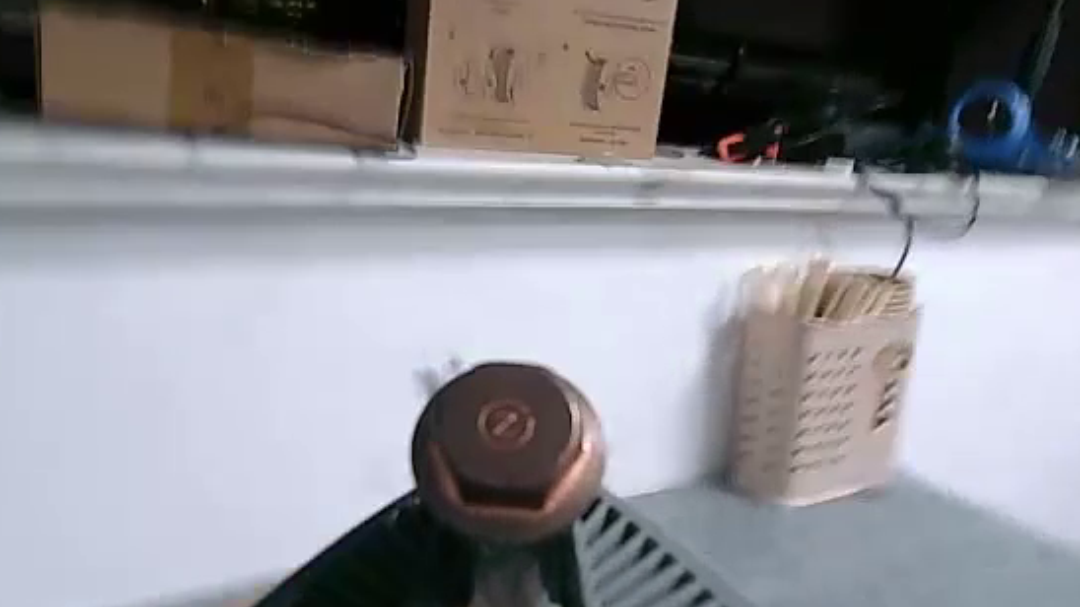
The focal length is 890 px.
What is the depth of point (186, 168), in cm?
46.3
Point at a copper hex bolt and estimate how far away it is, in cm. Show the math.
Position in the image: (487, 456)
Edges: (508, 363), (508, 540)
Size in the image = 540 - 363 = 177 px
Real size ≈ 2.3 cm
Depth = focal length × real size / size in the image = 890 × 2.3 / 177 = 11.6 cm
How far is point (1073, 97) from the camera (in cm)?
110.8
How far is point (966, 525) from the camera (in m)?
0.704
